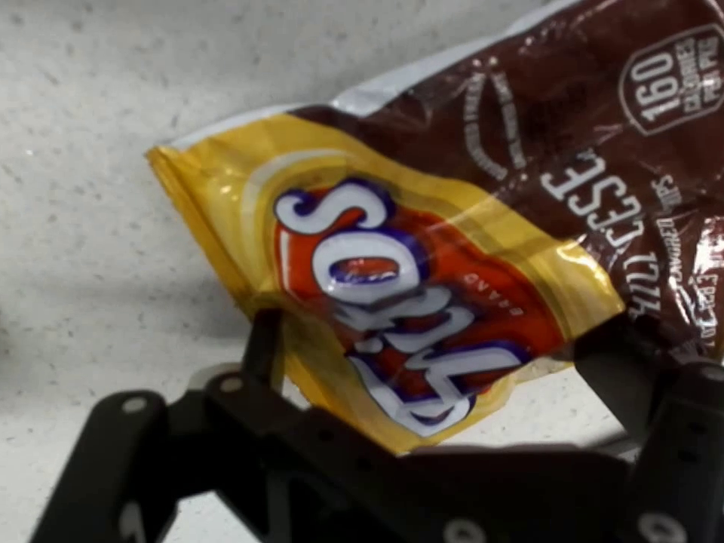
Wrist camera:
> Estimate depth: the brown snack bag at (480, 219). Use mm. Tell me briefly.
Maybe 122 mm.
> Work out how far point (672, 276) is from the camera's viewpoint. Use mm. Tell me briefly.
About 132 mm from the camera.
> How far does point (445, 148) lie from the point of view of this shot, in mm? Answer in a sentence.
The depth is 118 mm.
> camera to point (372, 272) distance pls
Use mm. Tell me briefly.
About 127 mm from the camera.
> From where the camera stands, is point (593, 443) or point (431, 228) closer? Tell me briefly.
Point (431, 228).
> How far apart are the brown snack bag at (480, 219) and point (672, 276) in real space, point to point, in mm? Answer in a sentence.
It comes to 48 mm.
